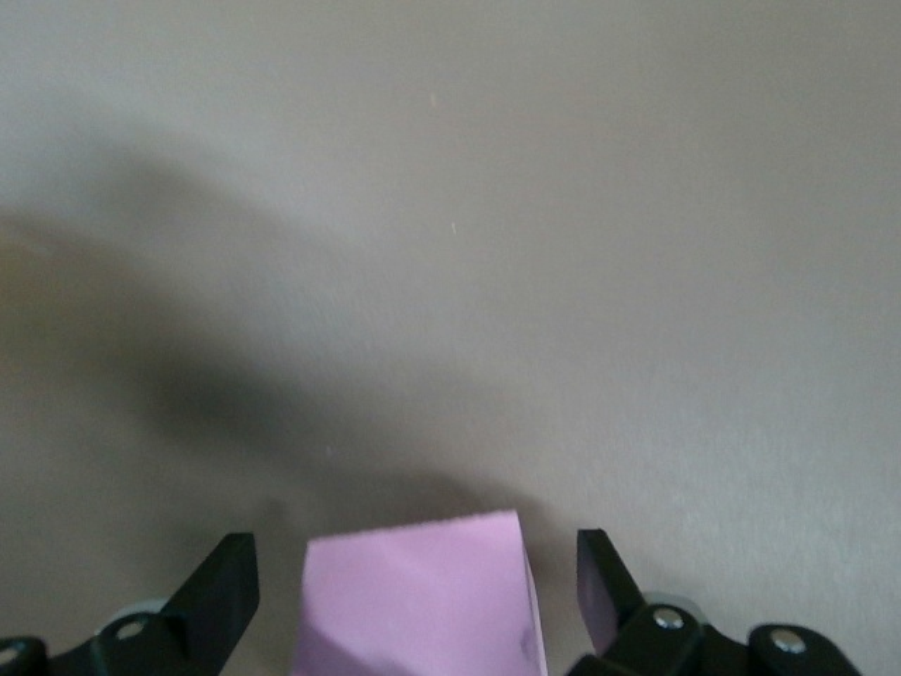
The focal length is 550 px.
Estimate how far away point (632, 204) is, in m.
0.203
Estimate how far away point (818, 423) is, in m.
0.181
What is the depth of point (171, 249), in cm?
22.1
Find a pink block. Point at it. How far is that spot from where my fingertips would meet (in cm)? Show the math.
Where the fingertips would meet: at (417, 538), depth ~ 16.4 cm
Pink block: at (427, 599), depth ~ 13.8 cm
Ahead = object depth - fingertip depth = 13.8 - 16.4 = -2.6 cm
Right of the fingertips ~ 0.4 cm
Down from the fingertips ~ 0.6 cm
Distance = sqrt(ahead**2 + right**2 + down**2) = sqrt((-2.6)**2 + 0.4**2 + 0.6**2) = 2.7 cm
